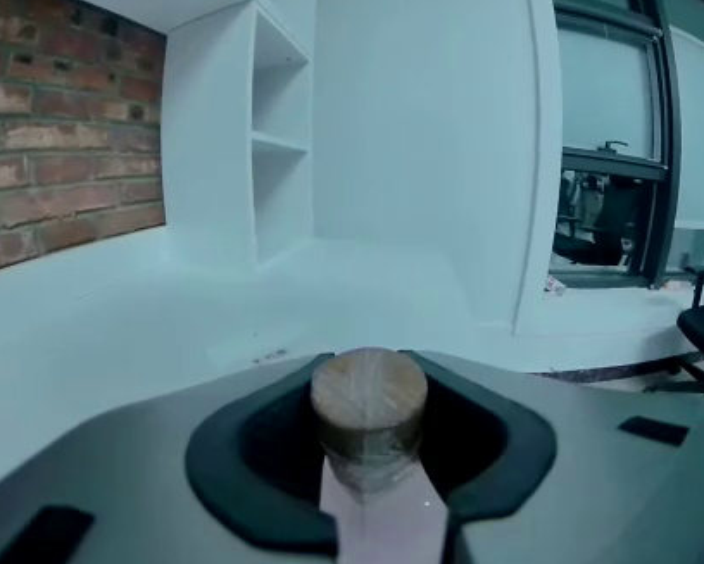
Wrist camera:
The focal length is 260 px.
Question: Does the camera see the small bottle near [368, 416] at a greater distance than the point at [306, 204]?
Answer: no

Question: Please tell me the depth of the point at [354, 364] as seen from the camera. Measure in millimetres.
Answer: 95 millimetres

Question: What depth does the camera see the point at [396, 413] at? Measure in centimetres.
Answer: 8.2 centimetres

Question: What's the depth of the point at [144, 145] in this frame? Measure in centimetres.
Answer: 43.8 centimetres

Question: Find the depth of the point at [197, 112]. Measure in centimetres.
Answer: 37.0 centimetres

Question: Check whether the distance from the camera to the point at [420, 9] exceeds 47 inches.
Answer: no

